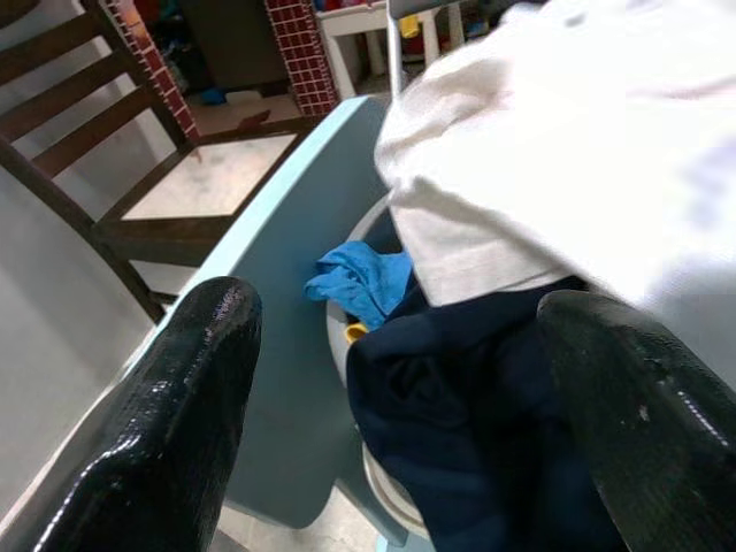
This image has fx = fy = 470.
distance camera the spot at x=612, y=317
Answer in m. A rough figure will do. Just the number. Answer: 0.08
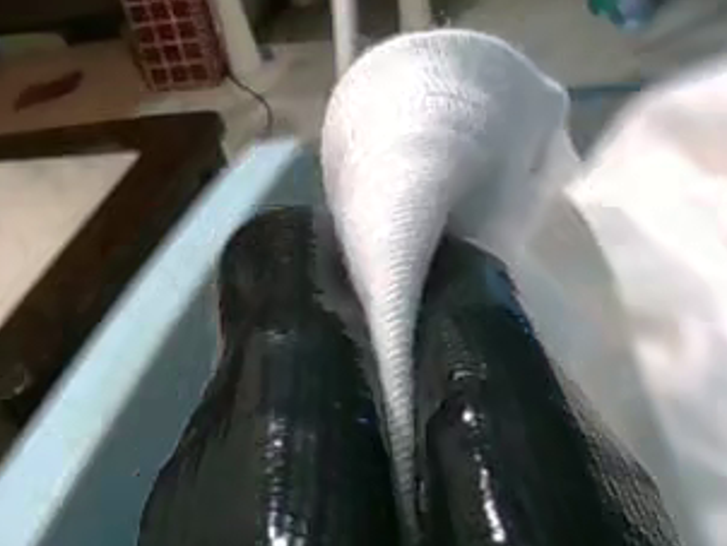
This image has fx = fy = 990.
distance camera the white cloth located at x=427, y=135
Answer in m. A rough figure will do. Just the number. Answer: 0.09
